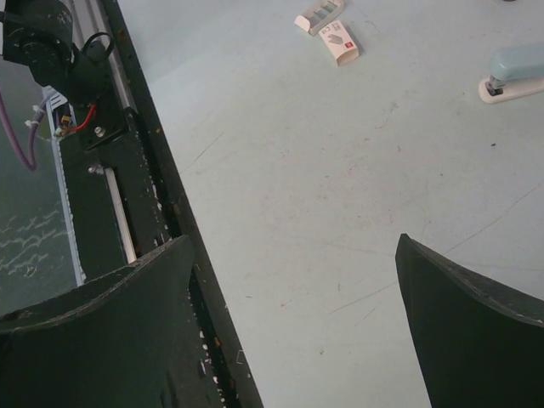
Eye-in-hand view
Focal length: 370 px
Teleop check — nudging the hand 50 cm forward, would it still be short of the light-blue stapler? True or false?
false
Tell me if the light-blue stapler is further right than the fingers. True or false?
true
